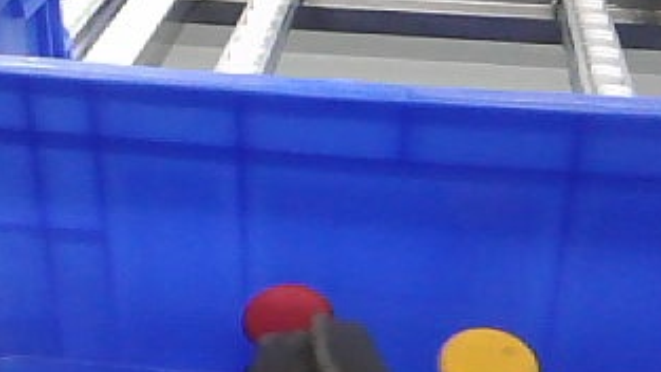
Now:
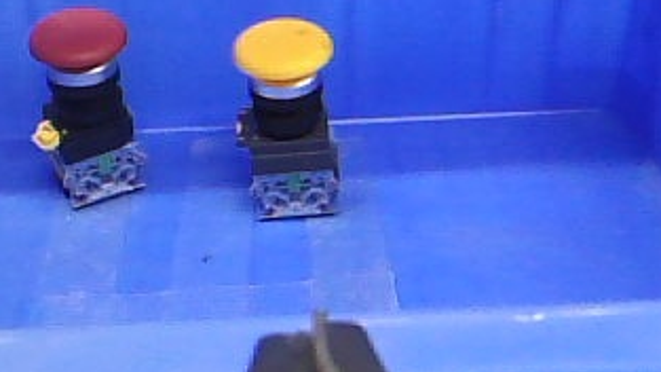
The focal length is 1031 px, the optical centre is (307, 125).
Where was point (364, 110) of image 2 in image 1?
out of view
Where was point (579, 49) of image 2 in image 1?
out of view
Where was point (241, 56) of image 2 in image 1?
[446, 368]
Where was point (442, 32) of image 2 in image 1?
[647, 339]
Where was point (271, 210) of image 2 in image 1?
out of view
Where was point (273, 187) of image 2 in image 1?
out of view
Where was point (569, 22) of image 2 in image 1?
out of view
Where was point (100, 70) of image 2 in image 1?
hidden
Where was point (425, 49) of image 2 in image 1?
[627, 352]
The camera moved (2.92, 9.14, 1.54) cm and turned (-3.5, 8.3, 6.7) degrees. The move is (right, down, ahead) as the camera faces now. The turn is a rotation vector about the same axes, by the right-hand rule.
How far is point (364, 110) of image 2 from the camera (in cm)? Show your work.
In image 1: out of view, so can't triangulate
Depth ≈ 47.7 cm
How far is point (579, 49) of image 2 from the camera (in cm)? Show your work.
In image 1: out of view, so can't triangulate
Depth ≈ 46.5 cm
